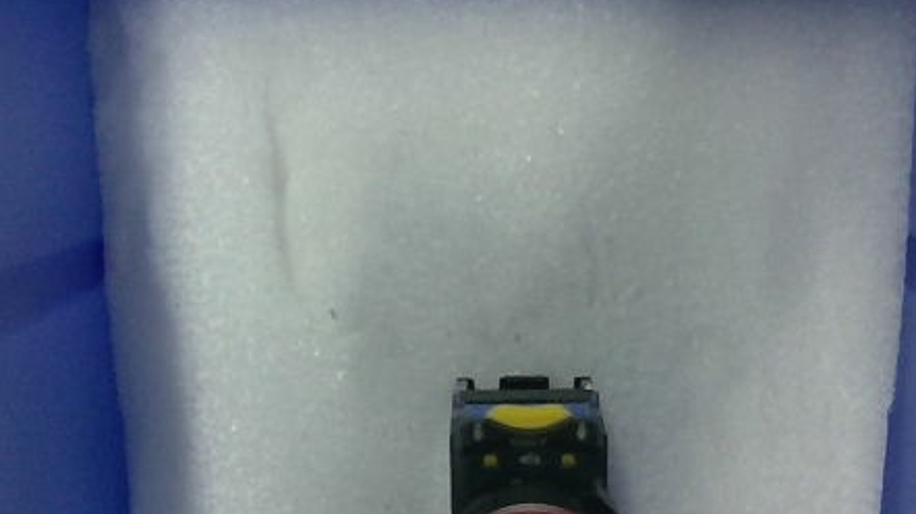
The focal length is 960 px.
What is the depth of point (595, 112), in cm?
20.0
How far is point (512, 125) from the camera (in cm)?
20.1
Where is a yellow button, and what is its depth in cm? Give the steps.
Location: (517, 417)
Endpoints: (488, 417), (568, 417)
Size in pixels = 568 - 488 = 80 px
True size: about 1.4 cm
Depth = focal length * true size / size in pixels = 960 * 1.4 / 80 = 16.8 cm
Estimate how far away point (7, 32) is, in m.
0.171
